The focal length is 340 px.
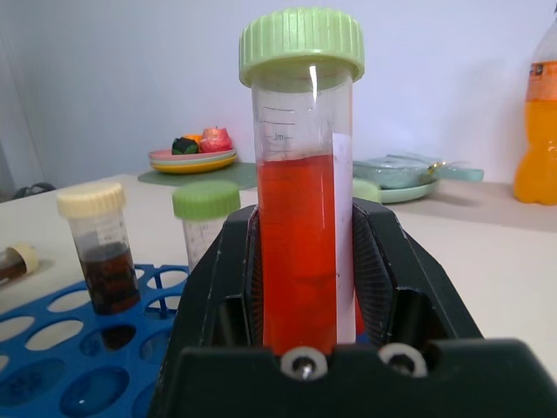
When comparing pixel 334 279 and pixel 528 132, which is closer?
pixel 334 279

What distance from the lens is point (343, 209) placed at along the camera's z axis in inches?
3.59

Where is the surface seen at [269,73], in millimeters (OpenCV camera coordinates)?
(-2, -33, 84)

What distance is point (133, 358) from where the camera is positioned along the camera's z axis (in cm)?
16.3

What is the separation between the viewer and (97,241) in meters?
0.186

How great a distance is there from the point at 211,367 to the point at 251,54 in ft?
0.225

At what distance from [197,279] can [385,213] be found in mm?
49

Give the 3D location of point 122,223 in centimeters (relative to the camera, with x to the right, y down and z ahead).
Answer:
(-8.7, 0.8, 19.4)

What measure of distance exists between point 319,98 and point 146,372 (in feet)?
0.466

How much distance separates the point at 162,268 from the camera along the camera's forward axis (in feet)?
0.816

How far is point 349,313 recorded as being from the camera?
0.098 metres

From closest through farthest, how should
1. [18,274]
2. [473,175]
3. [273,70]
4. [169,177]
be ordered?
[273,70]
[18,274]
[473,175]
[169,177]

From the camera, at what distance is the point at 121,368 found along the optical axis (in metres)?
0.158

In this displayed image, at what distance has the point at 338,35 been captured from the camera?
79mm

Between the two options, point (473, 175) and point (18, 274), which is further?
point (473, 175)

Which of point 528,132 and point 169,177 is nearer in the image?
point 528,132

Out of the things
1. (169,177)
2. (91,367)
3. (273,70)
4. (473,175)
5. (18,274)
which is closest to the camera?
(273,70)

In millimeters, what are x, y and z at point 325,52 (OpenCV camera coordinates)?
(11, -35, 78)

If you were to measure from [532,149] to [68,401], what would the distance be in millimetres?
552

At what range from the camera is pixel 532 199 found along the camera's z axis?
46.1 cm

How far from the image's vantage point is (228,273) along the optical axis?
0.071 m

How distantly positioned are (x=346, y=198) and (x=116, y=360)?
0.140m
